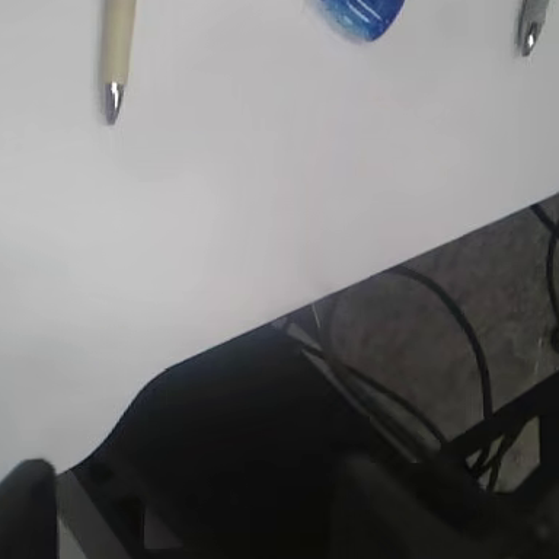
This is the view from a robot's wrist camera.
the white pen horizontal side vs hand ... left
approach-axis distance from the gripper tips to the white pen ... 21.6 cm
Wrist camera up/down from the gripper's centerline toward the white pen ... up
